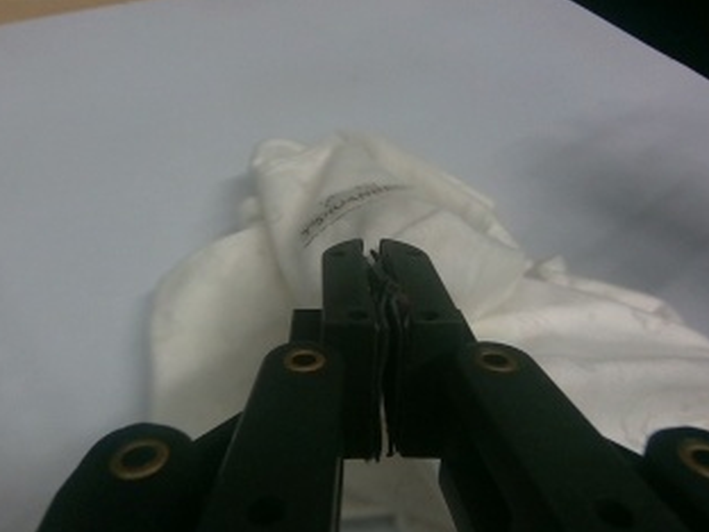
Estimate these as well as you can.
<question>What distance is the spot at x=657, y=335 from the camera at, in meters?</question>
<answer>The spot at x=657, y=335 sits about 0.202 m away.</answer>
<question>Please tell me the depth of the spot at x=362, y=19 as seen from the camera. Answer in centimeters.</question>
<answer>It's about 39.9 cm away.</answer>
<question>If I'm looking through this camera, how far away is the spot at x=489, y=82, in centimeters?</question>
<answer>I'd estimate 37.1 cm.</answer>
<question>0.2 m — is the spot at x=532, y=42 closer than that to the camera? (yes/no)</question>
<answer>No.</answer>
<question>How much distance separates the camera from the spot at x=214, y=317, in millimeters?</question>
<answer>181 mm or so.</answer>
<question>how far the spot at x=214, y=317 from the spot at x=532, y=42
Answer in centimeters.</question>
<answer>Roughly 38.4 cm.</answer>
